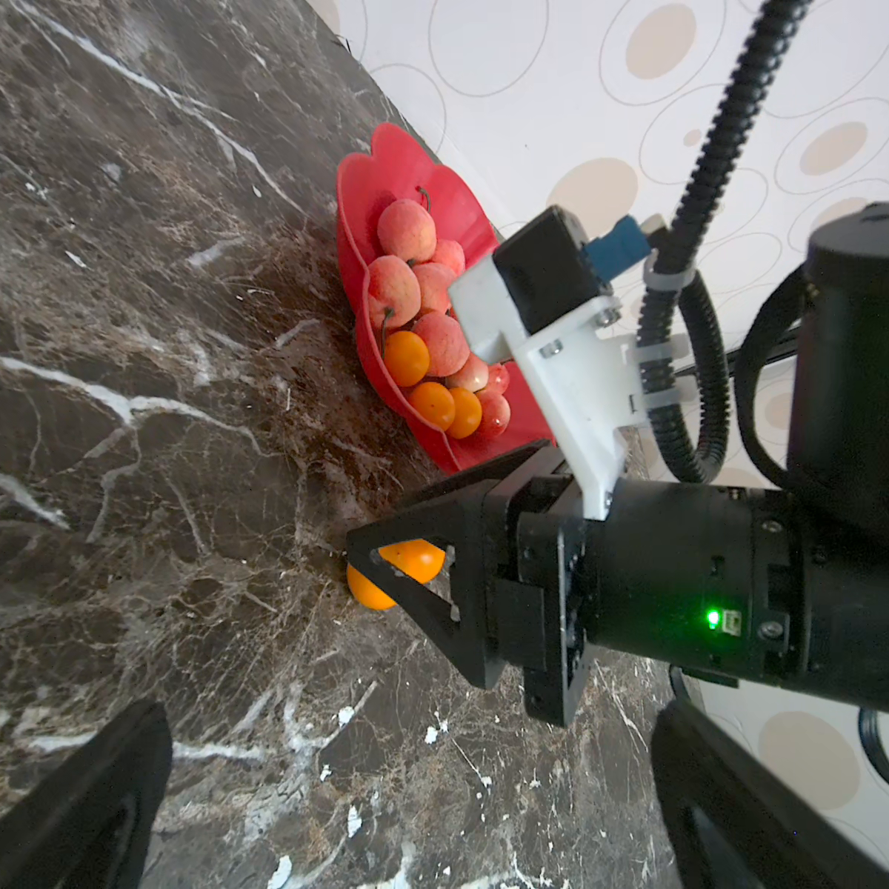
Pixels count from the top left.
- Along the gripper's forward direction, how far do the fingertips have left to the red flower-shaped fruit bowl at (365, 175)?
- 26.7 centimeters or so.
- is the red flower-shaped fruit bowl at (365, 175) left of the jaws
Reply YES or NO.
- YES
